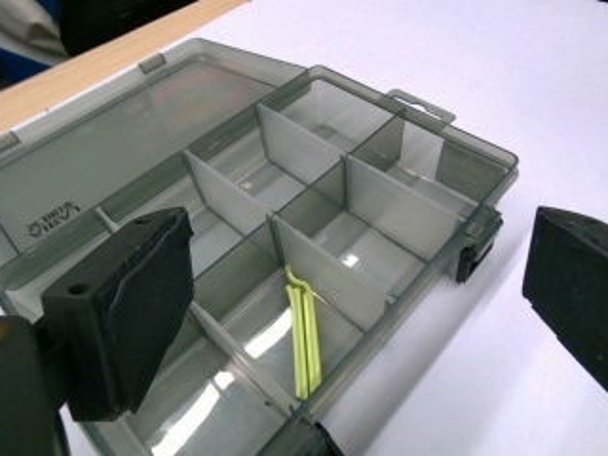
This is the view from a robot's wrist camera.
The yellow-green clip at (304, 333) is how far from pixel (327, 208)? 64 millimeters
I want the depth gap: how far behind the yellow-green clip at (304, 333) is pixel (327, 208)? 28 millimeters
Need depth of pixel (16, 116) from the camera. 345 millimeters
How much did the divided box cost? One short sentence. I can't tell its price from the photo.
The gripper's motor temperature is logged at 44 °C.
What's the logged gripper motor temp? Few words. 44 °C
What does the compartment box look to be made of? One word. Plastic
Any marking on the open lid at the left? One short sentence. Yes, there's dark lettering on it.
